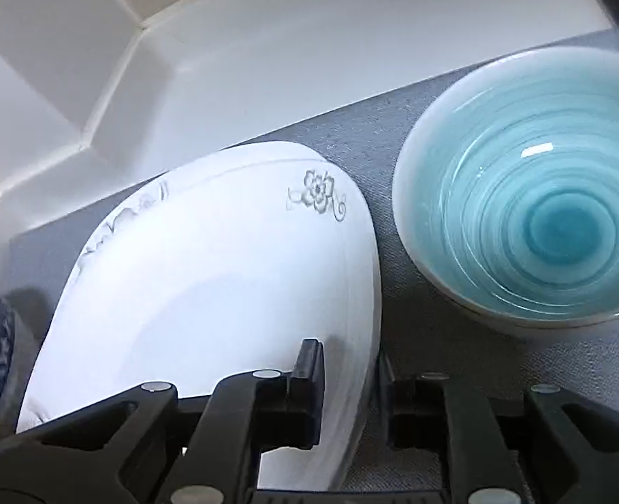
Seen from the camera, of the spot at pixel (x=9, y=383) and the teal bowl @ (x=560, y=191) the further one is the spot at pixel (x=9, y=383).
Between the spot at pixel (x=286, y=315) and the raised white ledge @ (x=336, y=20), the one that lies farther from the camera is the raised white ledge @ (x=336, y=20).
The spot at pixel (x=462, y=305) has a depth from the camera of 0.149 m.
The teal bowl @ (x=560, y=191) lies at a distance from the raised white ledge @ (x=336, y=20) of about 0.238 m.
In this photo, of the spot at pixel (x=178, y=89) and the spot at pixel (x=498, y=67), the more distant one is the spot at pixel (x=178, y=89).
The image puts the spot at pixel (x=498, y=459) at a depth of 0.065 m.
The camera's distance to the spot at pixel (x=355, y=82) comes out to 0.307 m.
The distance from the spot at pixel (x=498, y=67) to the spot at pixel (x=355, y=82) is 0.132 m.
